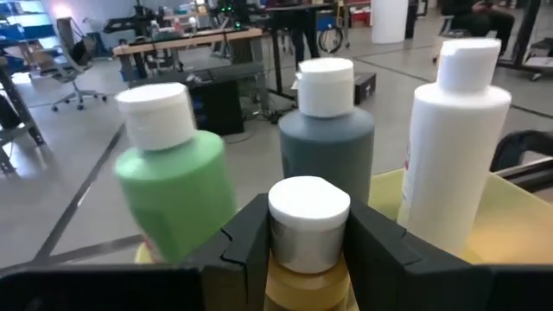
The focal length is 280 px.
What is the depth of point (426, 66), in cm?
382.2
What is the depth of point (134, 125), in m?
0.112
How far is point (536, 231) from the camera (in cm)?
18.3
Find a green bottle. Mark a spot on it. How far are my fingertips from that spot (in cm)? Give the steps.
Where the fingertips would meet: pixel (304, 207), depth ~ 11.0 cm
Green bottle: pixel (171, 174), depth ~ 11.5 cm
Forward = object depth - fingertip depth = 11.5 - 11.0 = 0.5 cm
Right of the fingertips ~ -5.4 cm
Down from the fingertips ~ -1.3 cm
Straight-line distance = sqrt(forward**2 + right**2 + down**2) = sqrt(0.5**2 + (-5.4)**2 + (-1.3)**2) = 5.6 cm
